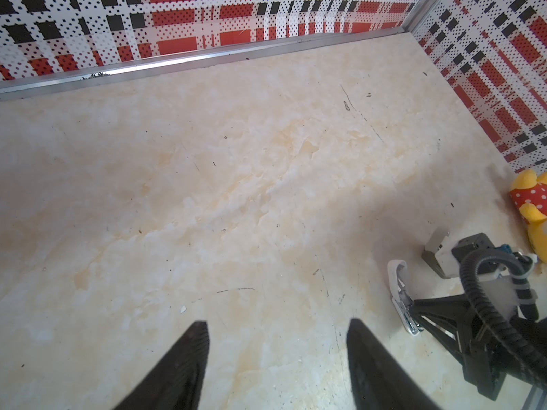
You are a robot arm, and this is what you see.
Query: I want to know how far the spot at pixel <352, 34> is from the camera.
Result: The depth is 59.1 centimetres.
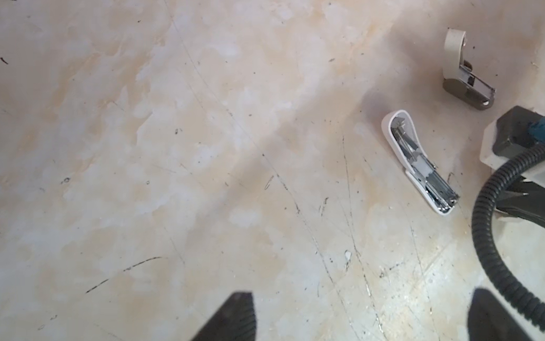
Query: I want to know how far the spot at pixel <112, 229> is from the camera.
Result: The depth is 30.6 centimetres.
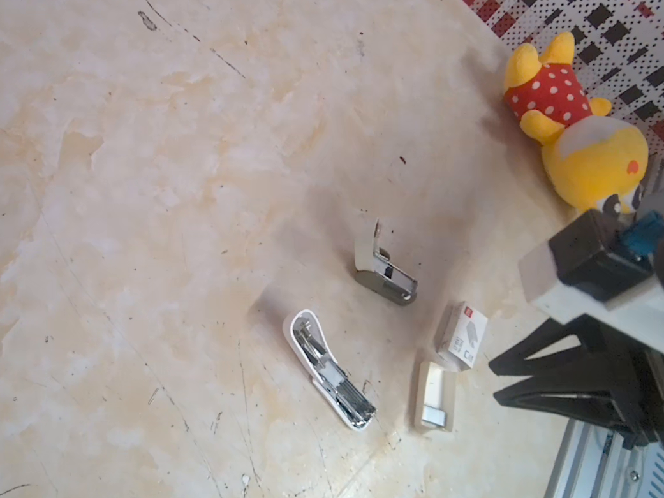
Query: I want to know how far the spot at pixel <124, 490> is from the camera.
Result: The depth is 26.5 centimetres.
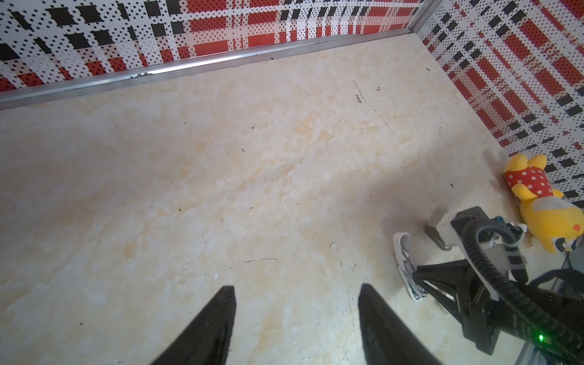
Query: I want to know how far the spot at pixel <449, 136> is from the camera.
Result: The depth is 53.4 centimetres.
